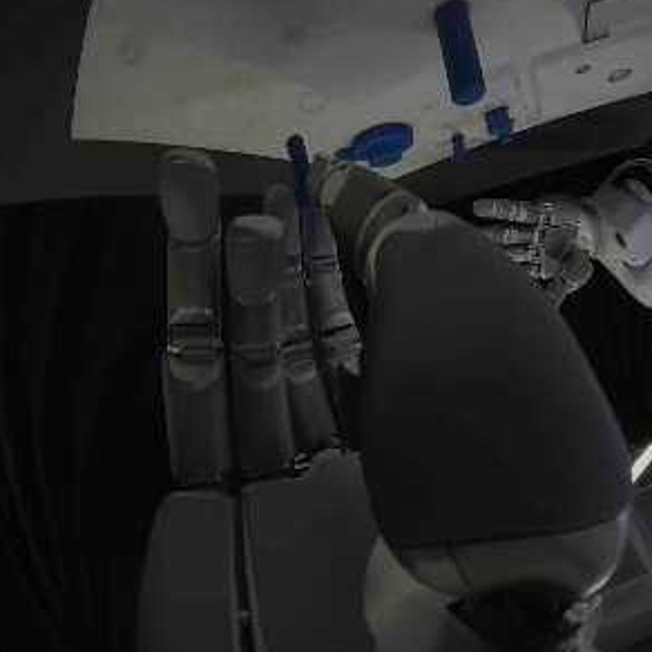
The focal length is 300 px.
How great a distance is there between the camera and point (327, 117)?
21.1 centimetres

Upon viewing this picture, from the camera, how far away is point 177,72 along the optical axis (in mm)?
133

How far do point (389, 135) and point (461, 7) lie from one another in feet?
0.463

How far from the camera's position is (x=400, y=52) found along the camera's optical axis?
0.458 ft

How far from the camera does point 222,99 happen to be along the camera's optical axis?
0.167 m

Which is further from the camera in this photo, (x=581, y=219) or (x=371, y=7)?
(x=581, y=219)

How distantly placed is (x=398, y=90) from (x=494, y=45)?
0.073m

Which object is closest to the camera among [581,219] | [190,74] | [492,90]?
[190,74]

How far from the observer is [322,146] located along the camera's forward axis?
26.2 cm

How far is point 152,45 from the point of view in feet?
0.356

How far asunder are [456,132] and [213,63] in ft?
0.817

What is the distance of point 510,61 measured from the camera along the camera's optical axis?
14.8 cm

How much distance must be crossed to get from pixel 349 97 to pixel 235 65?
0.082 metres

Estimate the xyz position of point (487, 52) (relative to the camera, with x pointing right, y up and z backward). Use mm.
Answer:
(100, 143, -141)

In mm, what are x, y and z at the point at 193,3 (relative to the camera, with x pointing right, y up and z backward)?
(-58, 94, -84)

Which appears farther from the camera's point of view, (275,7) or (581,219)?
(581,219)

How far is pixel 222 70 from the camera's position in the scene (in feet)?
0.458
